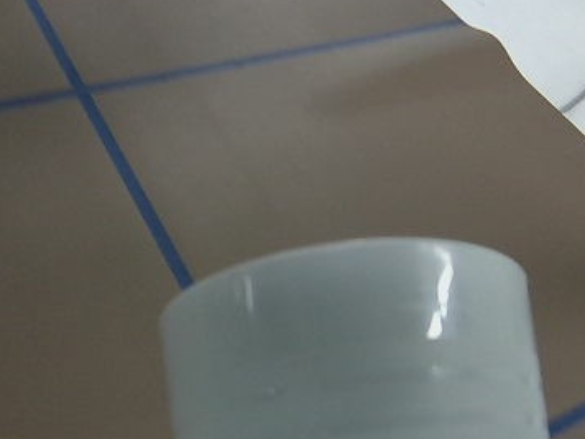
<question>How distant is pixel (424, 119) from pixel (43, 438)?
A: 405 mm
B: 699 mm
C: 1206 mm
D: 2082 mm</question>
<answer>A</answer>
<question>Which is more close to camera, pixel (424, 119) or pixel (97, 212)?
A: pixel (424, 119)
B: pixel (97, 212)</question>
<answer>B</answer>
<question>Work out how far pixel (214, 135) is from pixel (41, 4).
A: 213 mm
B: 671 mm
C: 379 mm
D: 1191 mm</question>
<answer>A</answer>
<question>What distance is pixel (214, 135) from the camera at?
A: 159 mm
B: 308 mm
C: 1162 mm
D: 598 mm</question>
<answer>D</answer>
